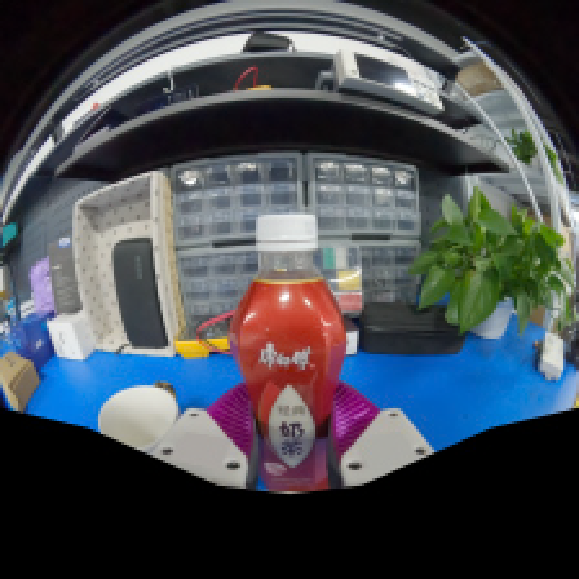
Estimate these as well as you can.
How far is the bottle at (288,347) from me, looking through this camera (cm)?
8.8 centimeters
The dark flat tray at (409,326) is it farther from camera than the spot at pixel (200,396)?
Yep
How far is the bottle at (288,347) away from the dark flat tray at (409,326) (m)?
0.326 meters
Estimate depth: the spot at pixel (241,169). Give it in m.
0.401 meters
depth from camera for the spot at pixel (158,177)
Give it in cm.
31.1 centimeters
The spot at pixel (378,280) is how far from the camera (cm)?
50.0 centimeters
